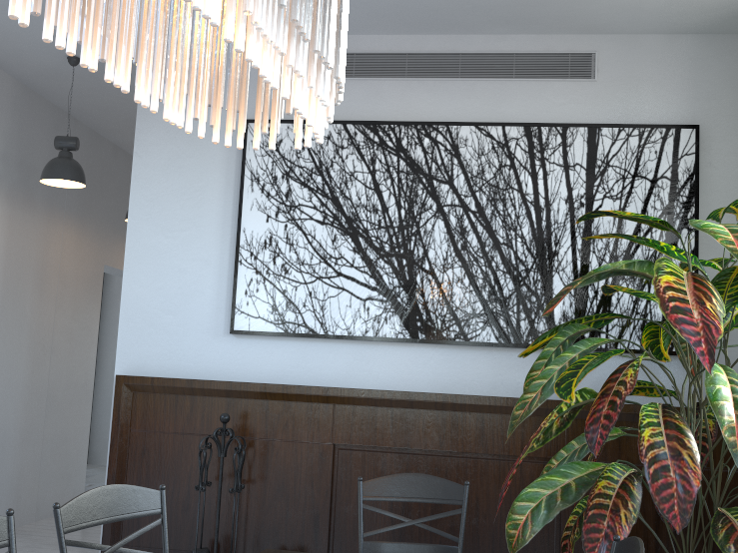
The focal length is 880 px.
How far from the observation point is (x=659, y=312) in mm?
4840

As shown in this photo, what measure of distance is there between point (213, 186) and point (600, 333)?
2388 millimetres

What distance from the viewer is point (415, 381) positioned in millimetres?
4985

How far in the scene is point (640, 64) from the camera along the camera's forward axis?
5044 mm

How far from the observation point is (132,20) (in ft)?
4.16

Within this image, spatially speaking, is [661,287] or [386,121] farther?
[386,121]

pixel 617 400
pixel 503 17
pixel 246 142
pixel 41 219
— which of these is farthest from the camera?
pixel 41 219

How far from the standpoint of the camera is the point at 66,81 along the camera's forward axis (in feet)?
21.0

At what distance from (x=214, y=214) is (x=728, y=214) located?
2.91m

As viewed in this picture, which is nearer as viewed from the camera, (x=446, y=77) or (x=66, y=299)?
(x=446, y=77)

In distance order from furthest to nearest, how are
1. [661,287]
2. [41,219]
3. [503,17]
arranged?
[41,219] → [503,17] → [661,287]

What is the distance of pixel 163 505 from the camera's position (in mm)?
2602

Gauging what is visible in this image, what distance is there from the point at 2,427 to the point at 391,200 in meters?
3.48

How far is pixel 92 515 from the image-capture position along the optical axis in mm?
2398

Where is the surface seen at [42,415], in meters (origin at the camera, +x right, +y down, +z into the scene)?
(-2.61, 1.11, 7.02)

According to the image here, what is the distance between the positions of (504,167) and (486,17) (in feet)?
2.74

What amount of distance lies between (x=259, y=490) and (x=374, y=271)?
1.40 m

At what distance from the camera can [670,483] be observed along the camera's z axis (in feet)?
10.4

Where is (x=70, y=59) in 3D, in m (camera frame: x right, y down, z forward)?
(-2.00, -1.45, 5.86)

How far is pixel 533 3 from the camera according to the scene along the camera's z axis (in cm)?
472

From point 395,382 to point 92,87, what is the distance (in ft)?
11.0

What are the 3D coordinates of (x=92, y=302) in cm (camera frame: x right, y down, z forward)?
(-247, 24, 785)

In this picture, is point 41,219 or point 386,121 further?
point 41,219
